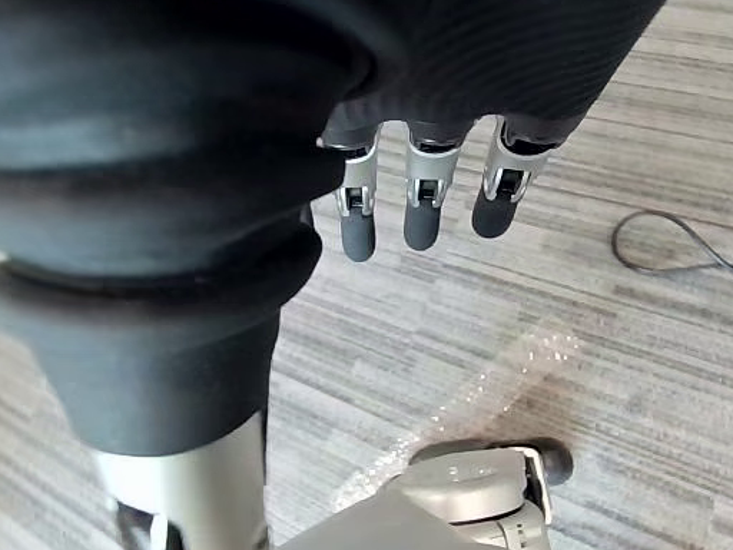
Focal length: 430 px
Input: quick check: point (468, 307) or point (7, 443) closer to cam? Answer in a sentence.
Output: Point (468, 307) is nearer the lens.
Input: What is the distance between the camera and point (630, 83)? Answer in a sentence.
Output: It's roughly 24.1 inches from the lens.
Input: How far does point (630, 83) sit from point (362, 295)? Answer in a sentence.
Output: My estimate is 19.1 inches.
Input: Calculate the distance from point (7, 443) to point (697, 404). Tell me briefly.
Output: About 41.1 inches.
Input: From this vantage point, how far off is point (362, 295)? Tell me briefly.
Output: 24.8 inches.
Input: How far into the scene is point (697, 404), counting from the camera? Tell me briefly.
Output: Estimated at 19.9 inches.
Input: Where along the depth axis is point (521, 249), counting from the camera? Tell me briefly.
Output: Somewhere near 23.2 inches.
